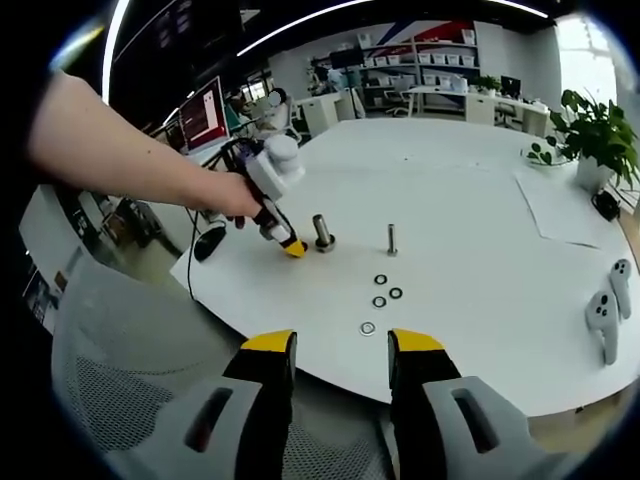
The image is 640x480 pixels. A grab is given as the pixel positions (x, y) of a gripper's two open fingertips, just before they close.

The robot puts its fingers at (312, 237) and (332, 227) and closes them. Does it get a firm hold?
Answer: Yes

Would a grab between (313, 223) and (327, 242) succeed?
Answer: Yes

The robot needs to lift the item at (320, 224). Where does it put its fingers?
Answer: [[311, 236], [332, 227]]

